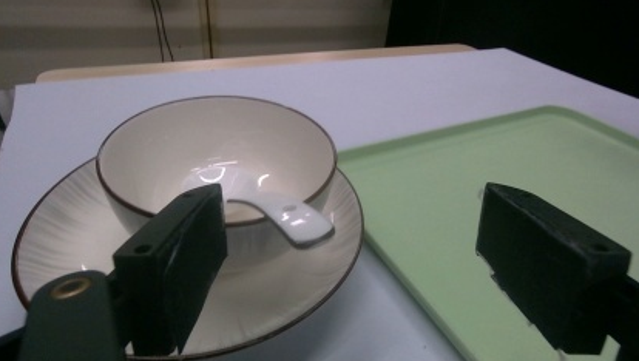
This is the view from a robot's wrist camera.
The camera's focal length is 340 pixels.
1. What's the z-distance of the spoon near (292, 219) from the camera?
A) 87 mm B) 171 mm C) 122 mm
C) 122 mm
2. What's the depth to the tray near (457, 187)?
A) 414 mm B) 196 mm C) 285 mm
C) 285 mm
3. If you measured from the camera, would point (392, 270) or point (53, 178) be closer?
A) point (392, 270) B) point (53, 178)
A) point (392, 270)
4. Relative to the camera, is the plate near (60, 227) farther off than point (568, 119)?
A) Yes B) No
B) No
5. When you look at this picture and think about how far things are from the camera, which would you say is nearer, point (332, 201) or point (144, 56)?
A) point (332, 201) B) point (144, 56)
A) point (332, 201)
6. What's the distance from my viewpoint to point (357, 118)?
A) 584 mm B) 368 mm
B) 368 mm
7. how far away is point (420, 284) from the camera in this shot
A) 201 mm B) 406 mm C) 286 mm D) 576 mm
A) 201 mm
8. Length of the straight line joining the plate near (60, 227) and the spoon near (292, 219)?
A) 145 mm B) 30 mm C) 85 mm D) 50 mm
A) 145 mm
